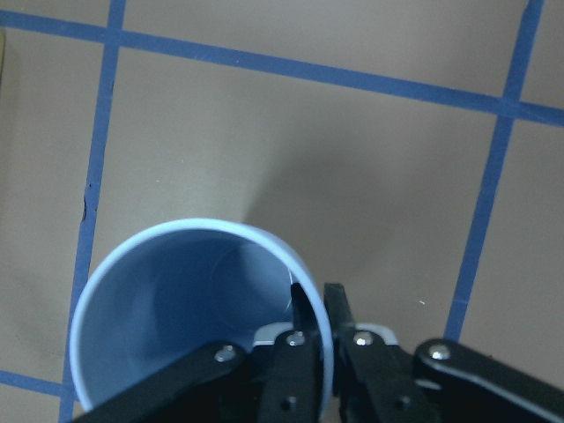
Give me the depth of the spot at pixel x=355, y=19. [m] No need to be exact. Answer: 0.24 metres.
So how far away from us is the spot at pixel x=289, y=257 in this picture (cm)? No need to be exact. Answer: 14 centimetres.
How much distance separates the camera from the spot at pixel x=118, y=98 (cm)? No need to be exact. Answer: 25 centimetres.
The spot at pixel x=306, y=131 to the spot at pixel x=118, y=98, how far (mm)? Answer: 118 millimetres.
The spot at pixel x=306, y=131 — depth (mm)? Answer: 247 millimetres.
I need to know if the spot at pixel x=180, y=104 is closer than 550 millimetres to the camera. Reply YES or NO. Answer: YES.
